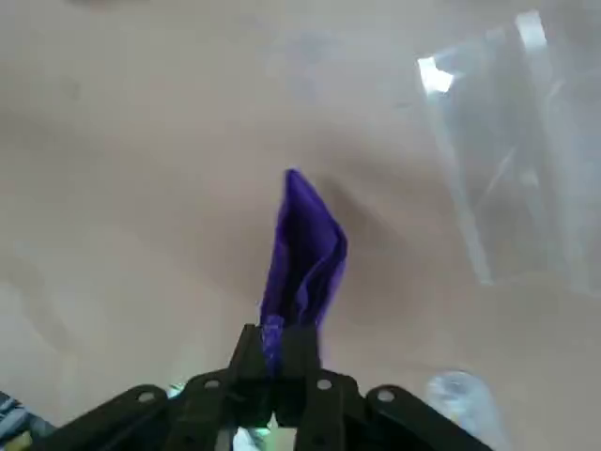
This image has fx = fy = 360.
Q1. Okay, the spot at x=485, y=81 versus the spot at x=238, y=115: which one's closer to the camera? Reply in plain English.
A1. The closer one is the spot at x=485, y=81.

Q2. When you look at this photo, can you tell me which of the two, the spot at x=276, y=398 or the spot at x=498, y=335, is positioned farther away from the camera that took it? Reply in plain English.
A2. The farther one is the spot at x=498, y=335.

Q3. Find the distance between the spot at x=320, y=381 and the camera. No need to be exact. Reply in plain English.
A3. The camera is 11 centimetres from the spot at x=320, y=381.

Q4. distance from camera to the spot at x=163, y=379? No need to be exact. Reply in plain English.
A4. I'd say 68 centimetres.

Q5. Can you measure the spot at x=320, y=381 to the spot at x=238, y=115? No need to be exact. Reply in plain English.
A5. 44 centimetres or so.

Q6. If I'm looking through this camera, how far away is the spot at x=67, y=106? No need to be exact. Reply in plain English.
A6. 54 centimetres.

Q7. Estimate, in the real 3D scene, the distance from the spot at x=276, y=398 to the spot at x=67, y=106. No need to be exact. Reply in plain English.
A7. ~60 centimetres

